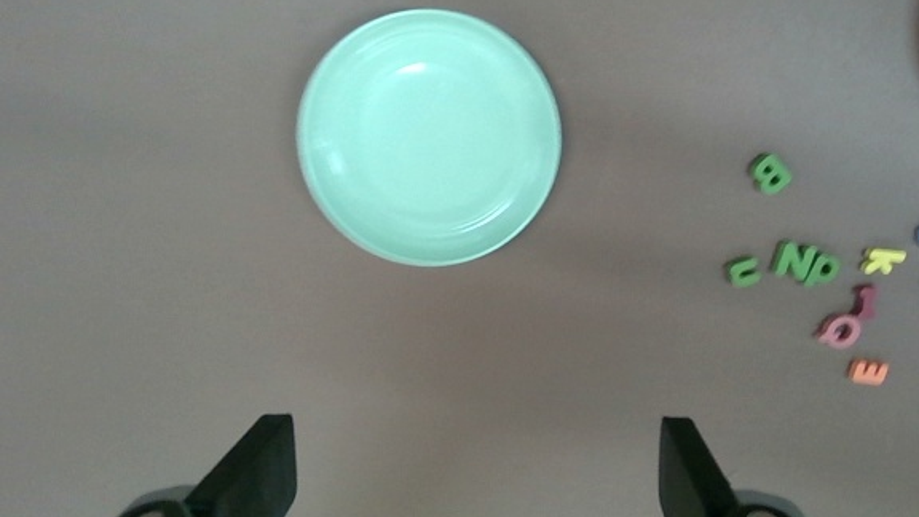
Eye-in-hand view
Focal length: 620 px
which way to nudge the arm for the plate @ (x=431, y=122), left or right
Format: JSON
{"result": "left"}

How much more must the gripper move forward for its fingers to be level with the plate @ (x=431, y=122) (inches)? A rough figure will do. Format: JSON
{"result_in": 14}

